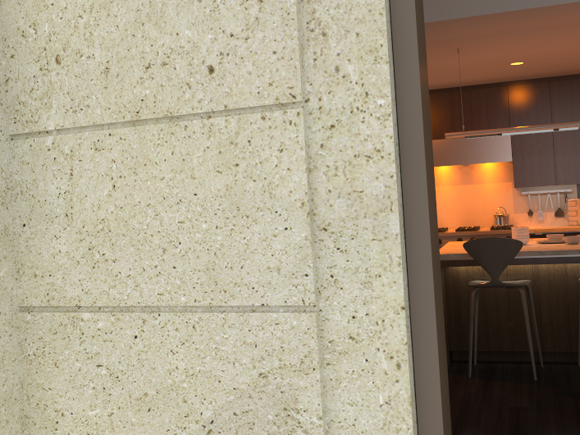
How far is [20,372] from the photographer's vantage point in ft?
7.37

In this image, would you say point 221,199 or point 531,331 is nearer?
point 221,199

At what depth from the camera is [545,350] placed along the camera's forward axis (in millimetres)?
5776

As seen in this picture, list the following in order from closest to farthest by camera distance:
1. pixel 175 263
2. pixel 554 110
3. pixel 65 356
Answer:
pixel 175 263 → pixel 65 356 → pixel 554 110

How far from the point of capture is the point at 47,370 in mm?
2219

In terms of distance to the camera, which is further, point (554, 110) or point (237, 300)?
point (554, 110)

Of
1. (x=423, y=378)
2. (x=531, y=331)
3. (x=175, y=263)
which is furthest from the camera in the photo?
(x=531, y=331)

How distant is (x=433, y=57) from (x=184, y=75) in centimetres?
488

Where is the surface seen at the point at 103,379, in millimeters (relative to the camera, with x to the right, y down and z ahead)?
(-549, 477, 2148)

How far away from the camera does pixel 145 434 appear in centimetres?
210

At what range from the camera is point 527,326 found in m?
5.38

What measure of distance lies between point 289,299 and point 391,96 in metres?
0.59

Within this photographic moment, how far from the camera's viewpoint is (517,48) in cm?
631

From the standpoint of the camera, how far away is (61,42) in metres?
2.15

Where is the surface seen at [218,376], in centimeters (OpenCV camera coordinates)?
(-20, 44, 202)

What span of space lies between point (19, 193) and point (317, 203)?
37.9 inches

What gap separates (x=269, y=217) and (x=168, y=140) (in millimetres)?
371

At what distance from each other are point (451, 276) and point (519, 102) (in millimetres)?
3197

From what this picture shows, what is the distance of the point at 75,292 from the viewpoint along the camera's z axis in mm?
2169

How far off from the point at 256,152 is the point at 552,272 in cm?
438

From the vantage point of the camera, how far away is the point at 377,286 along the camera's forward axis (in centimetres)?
188

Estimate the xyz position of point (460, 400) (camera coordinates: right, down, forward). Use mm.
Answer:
(1139, 1218, 4961)

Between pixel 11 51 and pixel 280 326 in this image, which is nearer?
pixel 280 326
